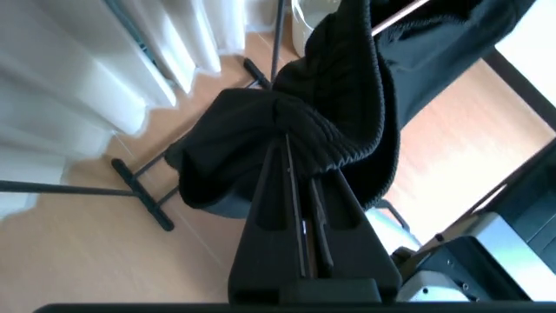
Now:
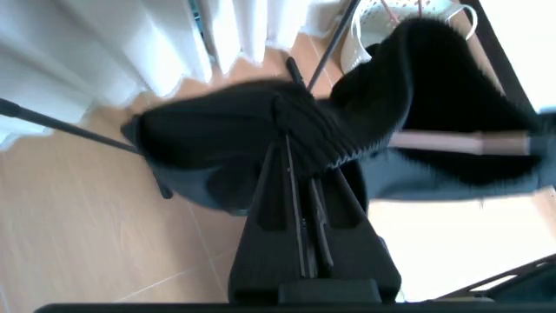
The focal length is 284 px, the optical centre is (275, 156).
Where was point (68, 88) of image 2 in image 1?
[37, 153]
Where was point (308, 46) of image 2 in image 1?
[260, 42]
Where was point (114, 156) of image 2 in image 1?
[104, 206]
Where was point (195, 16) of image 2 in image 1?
[142, 48]
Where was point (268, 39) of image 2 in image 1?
[219, 48]
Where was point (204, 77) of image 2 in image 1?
[170, 102]
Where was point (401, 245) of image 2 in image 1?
[406, 203]
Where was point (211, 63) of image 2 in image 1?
[172, 87]
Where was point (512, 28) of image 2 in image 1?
out of view
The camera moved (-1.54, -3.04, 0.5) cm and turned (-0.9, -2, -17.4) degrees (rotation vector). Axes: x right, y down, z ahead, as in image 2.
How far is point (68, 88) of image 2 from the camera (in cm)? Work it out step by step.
Match in image 1: (37, 153)
Lens distortion: small
Corrected for the turn = (37, 153) rotated by (0.9, 2, 17.4) degrees = (65, 81)
Shift in y = 81 - 88 = -7 px, too small to triangulate
Depth by eye ≈ 108.2 cm
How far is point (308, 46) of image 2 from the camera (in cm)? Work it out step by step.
Match in image 1: (260, 42)
Lens distortion: small
Corrected for the turn = (260, 42) rotated by (0.9, 2, 17.4) degrees = (305, 39)
Shift in y = 39 - 46 = -7 px, too small to triangulate
Depth by eye ≈ 139.0 cm
